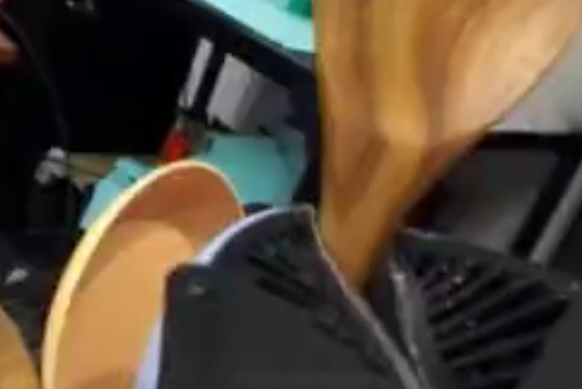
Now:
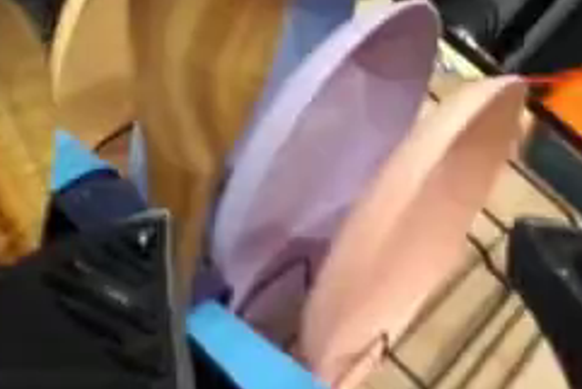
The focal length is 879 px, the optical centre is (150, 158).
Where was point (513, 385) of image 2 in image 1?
out of view
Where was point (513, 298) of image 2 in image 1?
out of view
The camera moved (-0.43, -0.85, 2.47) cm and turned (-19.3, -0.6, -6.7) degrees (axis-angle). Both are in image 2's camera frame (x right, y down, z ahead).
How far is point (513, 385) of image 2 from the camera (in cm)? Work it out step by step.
Match in image 1: out of view, so can't triangulate
Depth by eye ≈ 52.1 cm
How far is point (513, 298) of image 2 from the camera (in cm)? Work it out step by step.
Match in image 1: out of view, so can't triangulate
Depth by eye ≈ 57.9 cm
